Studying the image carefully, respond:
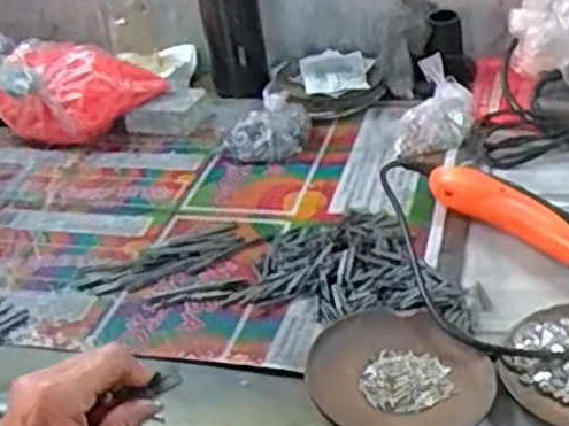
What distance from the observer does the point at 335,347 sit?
0.532m

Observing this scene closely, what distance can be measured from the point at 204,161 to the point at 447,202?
0.826ft

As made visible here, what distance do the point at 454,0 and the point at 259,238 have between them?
0.385m

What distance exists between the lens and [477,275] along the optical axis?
61.0 cm

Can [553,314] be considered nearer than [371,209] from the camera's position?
Yes

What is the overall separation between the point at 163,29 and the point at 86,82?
168 mm

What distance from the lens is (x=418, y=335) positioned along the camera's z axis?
538 mm

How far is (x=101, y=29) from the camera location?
3.254 ft

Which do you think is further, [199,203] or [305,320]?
[199,203]

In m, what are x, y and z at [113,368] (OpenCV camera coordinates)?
(-0.092, 0.083, 0.437)

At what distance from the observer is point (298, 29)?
0.954m

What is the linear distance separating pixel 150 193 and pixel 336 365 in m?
0.303

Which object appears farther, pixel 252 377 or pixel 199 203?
pixel 199 203

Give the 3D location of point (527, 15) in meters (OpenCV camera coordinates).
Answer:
(0.240, -0.196, 0.796)

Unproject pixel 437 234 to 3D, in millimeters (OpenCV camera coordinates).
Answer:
(125, 18, 658)

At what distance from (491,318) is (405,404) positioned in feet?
0.362

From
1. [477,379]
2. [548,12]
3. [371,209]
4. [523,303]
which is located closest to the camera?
[477,379]

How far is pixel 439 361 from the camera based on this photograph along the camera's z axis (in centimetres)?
51.7

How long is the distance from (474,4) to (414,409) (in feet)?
1.766

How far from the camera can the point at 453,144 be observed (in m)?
0.760

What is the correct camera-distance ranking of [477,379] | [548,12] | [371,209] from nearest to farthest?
[477,379] < [371,209] < [548,12]

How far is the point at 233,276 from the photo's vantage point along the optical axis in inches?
24.88

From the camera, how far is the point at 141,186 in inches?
30.20
